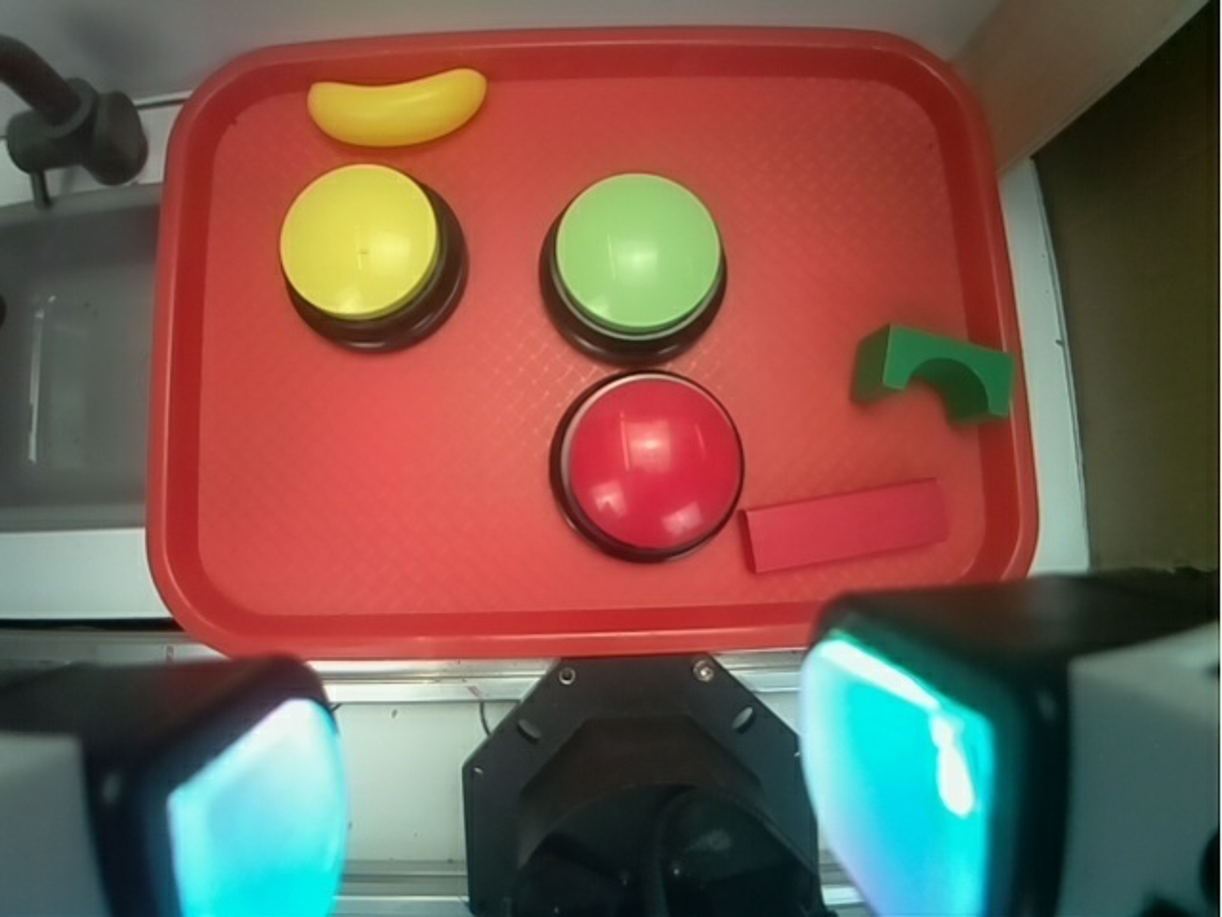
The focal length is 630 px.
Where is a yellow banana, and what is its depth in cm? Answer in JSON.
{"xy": [398, 106], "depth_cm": 28.8}
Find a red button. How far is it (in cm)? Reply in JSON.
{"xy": [650, 461], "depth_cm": 26.7}
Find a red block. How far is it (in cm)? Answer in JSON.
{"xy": [846, 526], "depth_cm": 28.3}
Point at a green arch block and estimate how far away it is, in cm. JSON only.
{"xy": [930, 367], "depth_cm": 28.4}
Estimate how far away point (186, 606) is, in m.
0.276
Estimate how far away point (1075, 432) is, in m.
0.304
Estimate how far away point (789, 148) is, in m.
0.308
